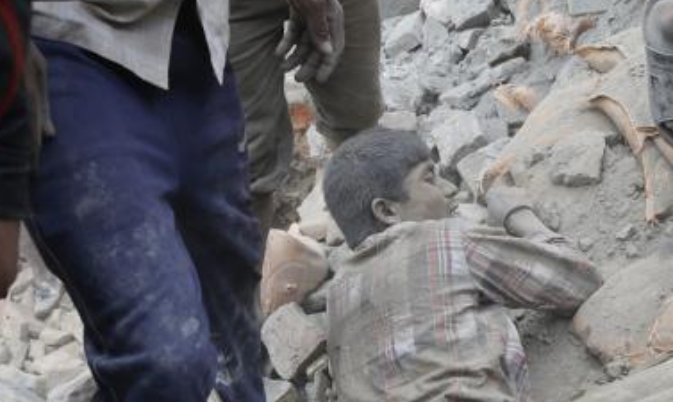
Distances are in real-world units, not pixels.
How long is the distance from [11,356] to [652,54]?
8.36 feet

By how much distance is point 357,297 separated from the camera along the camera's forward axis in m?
2.76

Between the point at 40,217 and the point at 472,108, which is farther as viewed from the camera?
the point at 472,108

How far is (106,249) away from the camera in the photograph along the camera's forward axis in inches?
71.2

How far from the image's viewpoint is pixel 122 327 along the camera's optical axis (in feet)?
5.91

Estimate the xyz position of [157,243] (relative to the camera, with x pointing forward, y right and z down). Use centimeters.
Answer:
(184, -28, 7)

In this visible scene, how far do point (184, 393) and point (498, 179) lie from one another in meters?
2.07

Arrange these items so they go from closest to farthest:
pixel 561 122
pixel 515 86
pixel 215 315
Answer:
pixel 215 315, pixel 561 122, pixel 515 86

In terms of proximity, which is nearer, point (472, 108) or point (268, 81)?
point (268, 81)

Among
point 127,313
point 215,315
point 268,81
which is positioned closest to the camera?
point 127,313

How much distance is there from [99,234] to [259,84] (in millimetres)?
1260

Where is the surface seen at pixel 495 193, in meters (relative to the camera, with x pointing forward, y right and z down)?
(3.42, 0.47, -0.02)

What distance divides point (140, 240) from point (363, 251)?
1089 mm

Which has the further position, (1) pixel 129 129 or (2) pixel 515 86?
(2) pixel 515 86

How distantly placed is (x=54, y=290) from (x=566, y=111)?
2.05m

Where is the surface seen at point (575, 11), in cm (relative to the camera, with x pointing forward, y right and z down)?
(453, 95, -75)

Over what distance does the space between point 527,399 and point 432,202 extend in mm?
699

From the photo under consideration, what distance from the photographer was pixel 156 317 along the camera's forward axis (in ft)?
5.88

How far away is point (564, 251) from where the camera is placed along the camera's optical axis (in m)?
2.86

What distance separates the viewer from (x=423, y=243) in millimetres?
2727

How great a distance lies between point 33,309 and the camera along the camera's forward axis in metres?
4.51

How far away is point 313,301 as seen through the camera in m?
3.60

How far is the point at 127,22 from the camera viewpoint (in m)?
1.94
